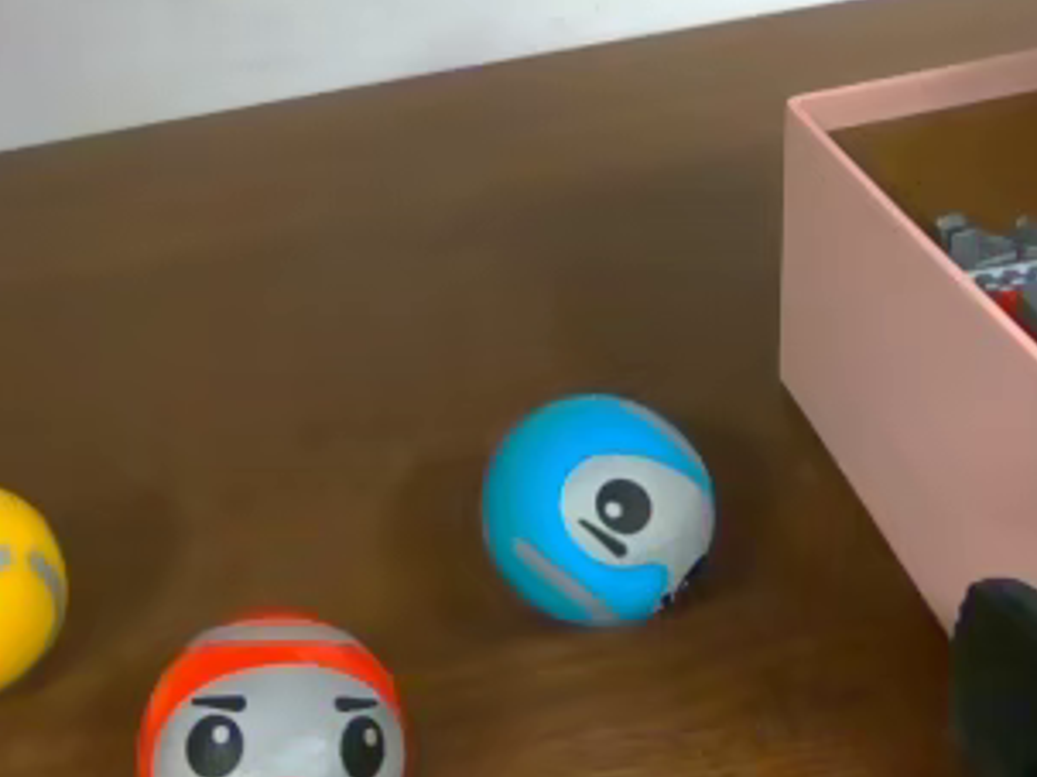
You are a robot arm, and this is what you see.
The real-world width of the blue ball is close to 5.6cm.
In this image, the depth of the blue ball is roughly 26.4cm.
